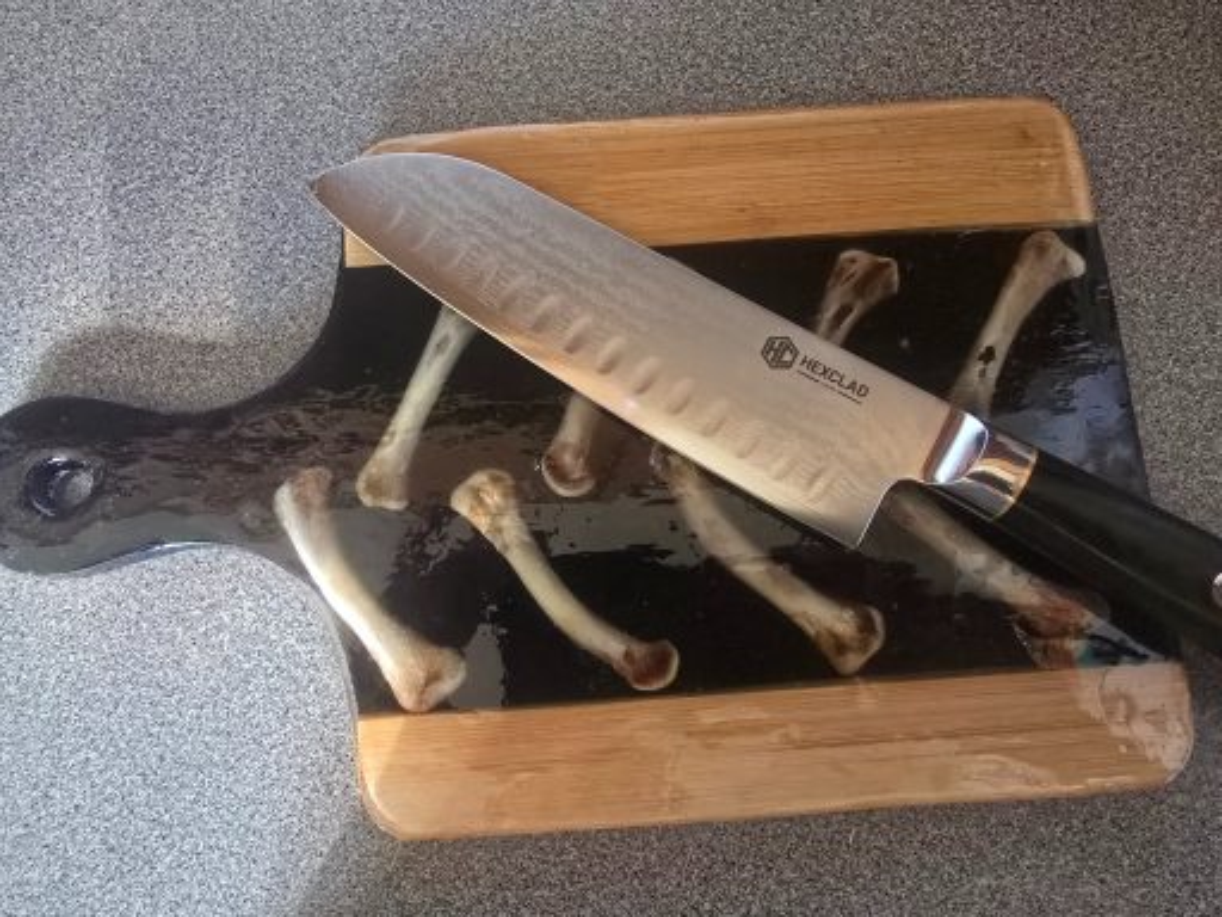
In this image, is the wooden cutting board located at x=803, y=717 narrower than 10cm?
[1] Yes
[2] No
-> 2
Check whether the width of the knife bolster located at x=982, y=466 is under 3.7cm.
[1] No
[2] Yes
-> 2
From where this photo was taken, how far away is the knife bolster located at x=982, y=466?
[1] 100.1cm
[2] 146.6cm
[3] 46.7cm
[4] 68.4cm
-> 3
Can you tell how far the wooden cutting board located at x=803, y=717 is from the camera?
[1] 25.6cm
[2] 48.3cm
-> 2
